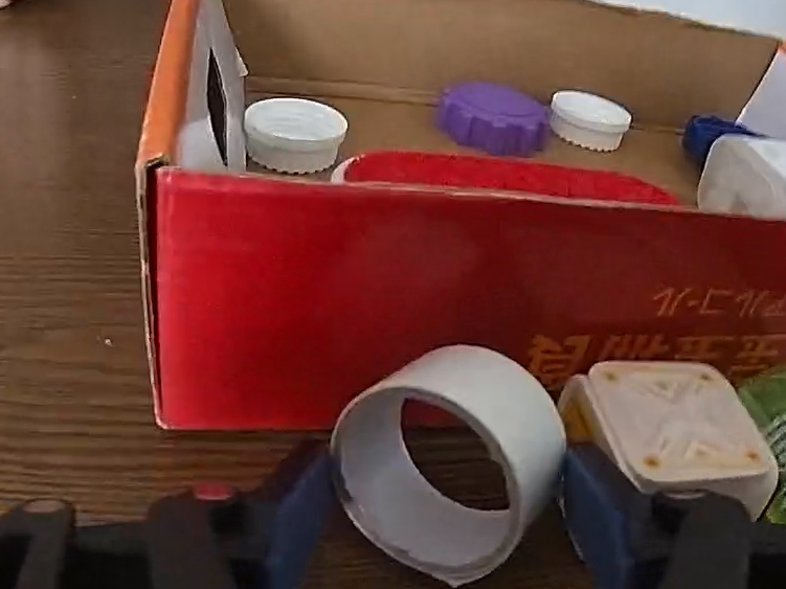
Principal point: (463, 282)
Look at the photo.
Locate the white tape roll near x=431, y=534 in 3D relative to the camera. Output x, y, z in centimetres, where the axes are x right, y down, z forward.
-0.4, 5.5, 15.4
